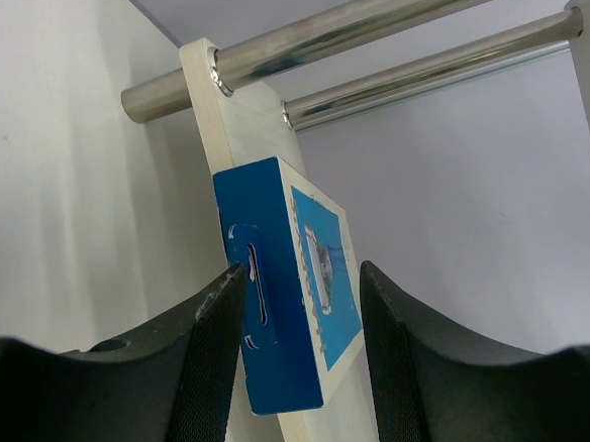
<question>Estimate the distance between the camera and the box at pixel column 287, row 309. Answer in millimetres.</question>
<answer>172 millimetres</answer>
<question>Check: the pale board at pixel column 241, row 128 nearer than 600 millimetres to camera?</question>
<answer>yes</answer>
<question>Find the depth of pixel column 277, row 62. Answer in millimetres.</question>
<answer>233 millimetres</answer>
<question>Along the optical axis, what's the offset from pixel column 82, row 213 to pixel column 358, row 196, in millimetres?</question>
<answer>369 millimetres</answer>
<question>Compare the depth of pixel column 114, row 197 and pixel column 202, row 370. Which is farther?</question>
<answer>pixel column 114, row 197</answer>
<question>How far does the camera sit from pixel column 580, row 252, in millimetres?</question>
<answer>478 millimetres</answer>
<question>how far away is pixel column 28, row 122 from the camera in this shot
Answer in millimetres.</question>
<answer>180 millimetres</answer>
